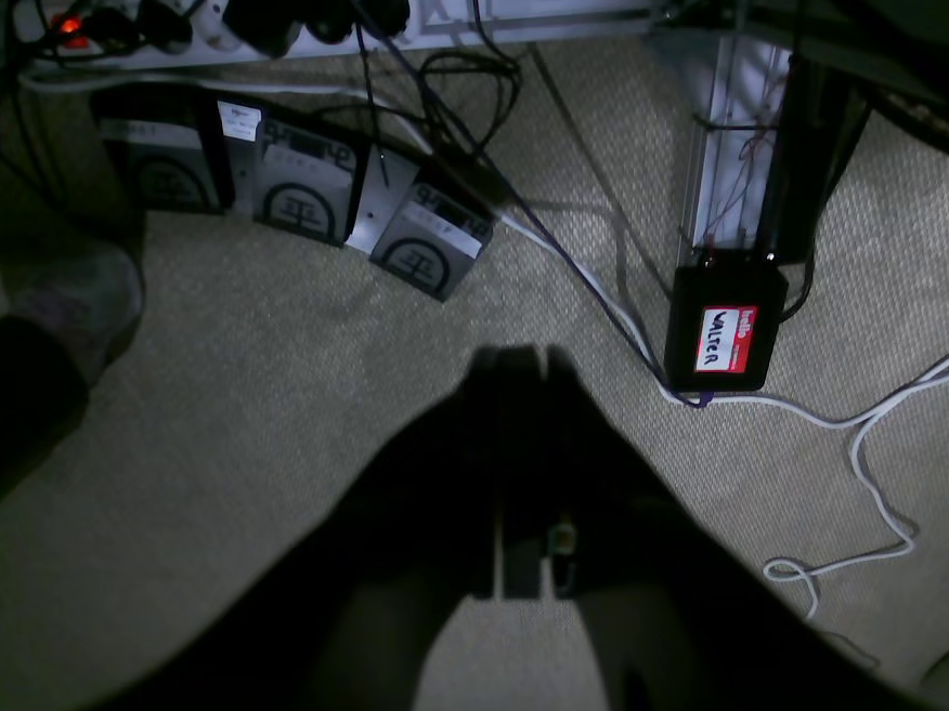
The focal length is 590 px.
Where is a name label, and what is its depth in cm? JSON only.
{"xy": [727, 338], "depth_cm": 58.6}
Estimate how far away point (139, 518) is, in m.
0.916
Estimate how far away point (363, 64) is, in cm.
52.9
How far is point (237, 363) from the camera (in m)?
0.731
